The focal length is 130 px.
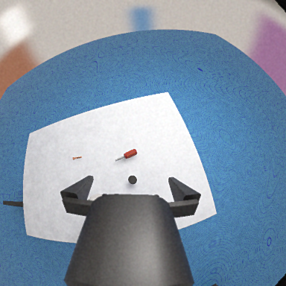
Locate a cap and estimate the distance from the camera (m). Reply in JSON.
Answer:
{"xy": [132, 179], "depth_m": 0.439}

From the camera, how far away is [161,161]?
0.485 metres

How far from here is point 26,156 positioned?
513 mm

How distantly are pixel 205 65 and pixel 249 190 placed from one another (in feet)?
7.127

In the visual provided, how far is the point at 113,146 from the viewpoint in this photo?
522 mm

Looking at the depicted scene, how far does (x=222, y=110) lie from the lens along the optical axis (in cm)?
138.8

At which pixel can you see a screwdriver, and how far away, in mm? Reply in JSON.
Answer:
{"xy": [128, 154], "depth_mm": 479}

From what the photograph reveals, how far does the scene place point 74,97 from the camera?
1.610 meters

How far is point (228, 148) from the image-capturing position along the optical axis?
116.6 centimetres

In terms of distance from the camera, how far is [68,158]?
19.85 inches

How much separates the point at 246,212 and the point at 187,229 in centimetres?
70.2

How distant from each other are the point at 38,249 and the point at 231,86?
357.6cm

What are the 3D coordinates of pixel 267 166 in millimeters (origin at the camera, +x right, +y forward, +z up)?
(1609, 1027, -292)

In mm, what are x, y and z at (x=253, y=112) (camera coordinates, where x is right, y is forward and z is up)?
(1700, 1377, 452)

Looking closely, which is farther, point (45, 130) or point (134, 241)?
point (45, 130)

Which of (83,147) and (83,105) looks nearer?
(83,147)

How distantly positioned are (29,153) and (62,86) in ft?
6.068

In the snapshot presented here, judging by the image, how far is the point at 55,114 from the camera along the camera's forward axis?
4.894 feet

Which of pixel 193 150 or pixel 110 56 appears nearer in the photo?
pixel 193 150
